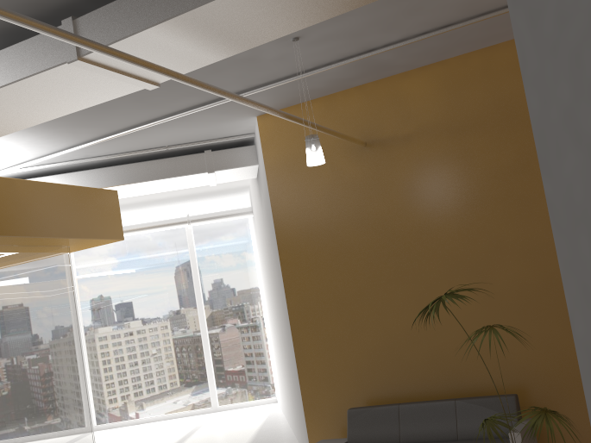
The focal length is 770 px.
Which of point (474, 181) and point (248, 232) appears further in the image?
point (248, 232)

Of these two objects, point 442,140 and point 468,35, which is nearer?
point 468,35

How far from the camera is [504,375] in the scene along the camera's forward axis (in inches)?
332

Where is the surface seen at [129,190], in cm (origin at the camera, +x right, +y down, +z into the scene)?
(-247, -46, 1127)

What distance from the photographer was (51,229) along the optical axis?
29.9 ft

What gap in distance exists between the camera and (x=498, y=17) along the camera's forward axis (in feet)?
25.5

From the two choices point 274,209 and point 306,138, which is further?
point 274,209

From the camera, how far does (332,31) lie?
24.1 ft

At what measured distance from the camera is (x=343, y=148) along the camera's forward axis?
934 cm

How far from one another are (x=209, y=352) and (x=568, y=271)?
16215 millimetres

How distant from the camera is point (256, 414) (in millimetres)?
15746

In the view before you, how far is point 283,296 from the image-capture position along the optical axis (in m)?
9.95

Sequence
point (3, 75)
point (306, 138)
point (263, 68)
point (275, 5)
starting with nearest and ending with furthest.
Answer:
1. point (275, 5)
2. point (3, 75)
3. point (306, 138)
4. point (263, 68)

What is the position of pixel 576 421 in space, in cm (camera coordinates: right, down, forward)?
(291, 208, 812)

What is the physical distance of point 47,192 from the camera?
30.1 feet

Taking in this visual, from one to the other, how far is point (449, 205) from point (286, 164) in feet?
6.99

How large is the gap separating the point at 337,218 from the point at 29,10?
4.68 m

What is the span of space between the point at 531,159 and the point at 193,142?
4.53 meters

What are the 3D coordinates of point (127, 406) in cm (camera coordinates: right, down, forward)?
(-382, 421, 1705)

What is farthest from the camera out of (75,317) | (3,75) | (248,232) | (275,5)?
(248,232)

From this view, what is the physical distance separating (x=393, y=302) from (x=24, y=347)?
445cm

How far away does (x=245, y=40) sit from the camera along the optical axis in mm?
5871

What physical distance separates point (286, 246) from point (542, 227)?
3.01 metres
